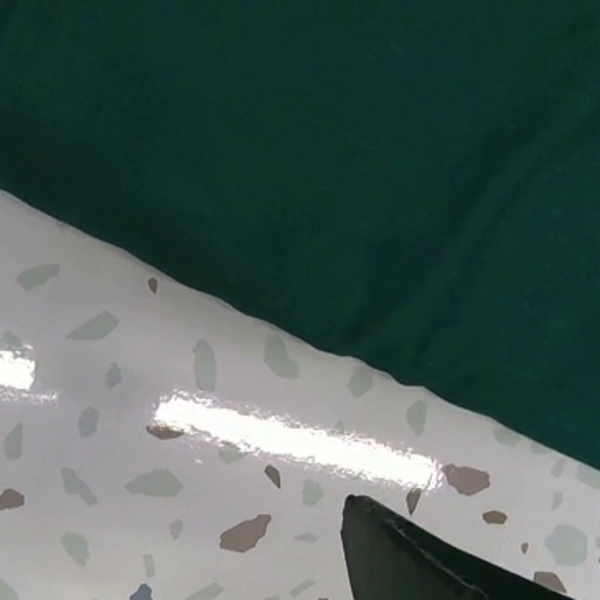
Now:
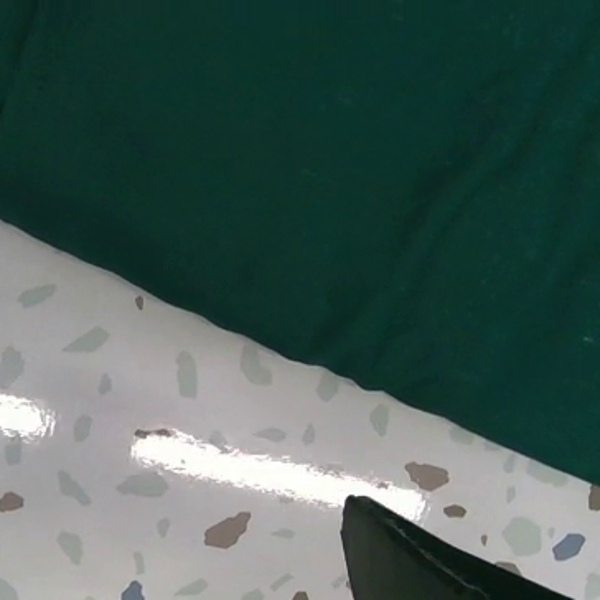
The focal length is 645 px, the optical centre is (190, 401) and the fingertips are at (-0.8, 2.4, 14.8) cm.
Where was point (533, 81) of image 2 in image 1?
out of view
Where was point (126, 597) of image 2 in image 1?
out of view
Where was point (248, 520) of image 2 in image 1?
[267, 522]
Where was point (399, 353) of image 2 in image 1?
[444, 345]
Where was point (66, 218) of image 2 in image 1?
[71, 187]
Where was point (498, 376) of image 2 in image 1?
[553, 373]
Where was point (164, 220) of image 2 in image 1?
[182, 191]
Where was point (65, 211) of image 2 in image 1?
[69, 179]
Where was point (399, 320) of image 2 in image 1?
[446, 308]
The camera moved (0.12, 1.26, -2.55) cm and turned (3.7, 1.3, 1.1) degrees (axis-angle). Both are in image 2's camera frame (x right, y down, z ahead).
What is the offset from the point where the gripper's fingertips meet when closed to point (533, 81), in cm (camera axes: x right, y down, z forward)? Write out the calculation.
Match in image 1: out of view, so can't triangulate
Depth ≈ 23.6 cm
Right of the camera ≈ 12.7 cm
Down from the camera ≈ -11.9 cm
Offset = (right, down, depth) - fingertips = (12.7, -11.9, 23.6) - (-0.8, 2.4, 14.8) = (13.5, -14.3, 8.8) cm
Between the fingers? no
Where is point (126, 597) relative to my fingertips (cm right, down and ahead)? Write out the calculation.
Match in image 1: out of view, so can't triangulate
Depth ≈ 27.9 cm
Right of the camera = (x - centre x) × depth / focal length = (126 - 190) × 27.9 / 645 = -2.8 cm
Down from the camera = (y - centre y) × depth / focal length = (597 - 401) × 27.9 / 645 = 8.5 cm
Offset = (right, down, depth) - fingertips = (-2.8, 8.5, 27.9) - (-0.8, 2.4, 14.8) = (-2.0, 6.1, 13.1) cm
Between the fingers? no
